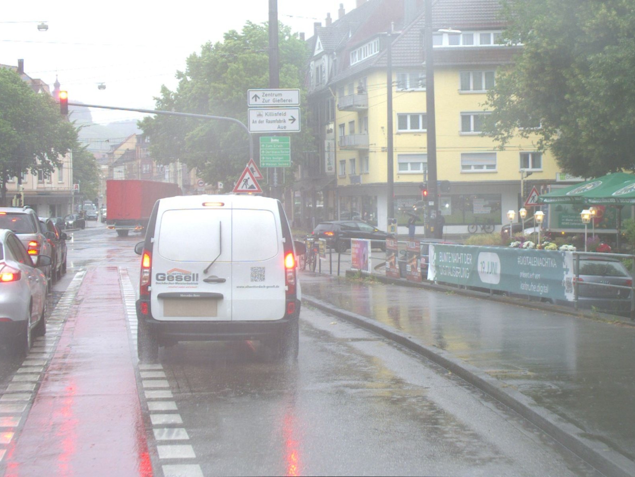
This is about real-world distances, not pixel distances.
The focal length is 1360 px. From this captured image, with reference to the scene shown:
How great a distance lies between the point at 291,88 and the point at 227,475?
32.7 meters

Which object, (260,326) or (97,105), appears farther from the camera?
(97,105)

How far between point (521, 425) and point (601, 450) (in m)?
1.75

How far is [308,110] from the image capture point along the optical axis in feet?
150

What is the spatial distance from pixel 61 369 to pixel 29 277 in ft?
4.68

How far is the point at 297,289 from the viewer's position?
13.9m

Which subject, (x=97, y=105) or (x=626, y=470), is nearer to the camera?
(x=626, y=470)

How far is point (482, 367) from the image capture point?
43.0 ft

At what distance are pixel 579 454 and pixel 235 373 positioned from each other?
18.8 feet

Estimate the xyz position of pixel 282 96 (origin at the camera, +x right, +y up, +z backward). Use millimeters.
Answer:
(-1162, 4713, -45569)

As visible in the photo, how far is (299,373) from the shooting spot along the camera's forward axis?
45.0ft

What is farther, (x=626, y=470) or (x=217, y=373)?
(x=217, y=373)

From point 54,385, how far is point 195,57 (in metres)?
33.2

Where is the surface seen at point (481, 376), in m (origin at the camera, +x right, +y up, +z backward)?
(1.52, -1.27, -12.61)

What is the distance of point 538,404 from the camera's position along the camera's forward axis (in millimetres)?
10593

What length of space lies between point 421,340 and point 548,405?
18.3ft

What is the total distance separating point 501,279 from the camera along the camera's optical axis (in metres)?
22.8

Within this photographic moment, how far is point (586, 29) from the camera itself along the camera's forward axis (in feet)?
161

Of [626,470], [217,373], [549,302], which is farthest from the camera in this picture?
[549,302]

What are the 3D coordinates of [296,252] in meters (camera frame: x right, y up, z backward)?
(-0.21, -0.14, -13.94)

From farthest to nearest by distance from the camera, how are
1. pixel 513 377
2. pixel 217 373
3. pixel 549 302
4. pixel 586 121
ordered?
pixel 586 121, pixel 549 302, pixel 217 373, pixel 513 377

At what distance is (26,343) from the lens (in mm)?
14854

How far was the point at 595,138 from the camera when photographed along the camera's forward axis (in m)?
46.8
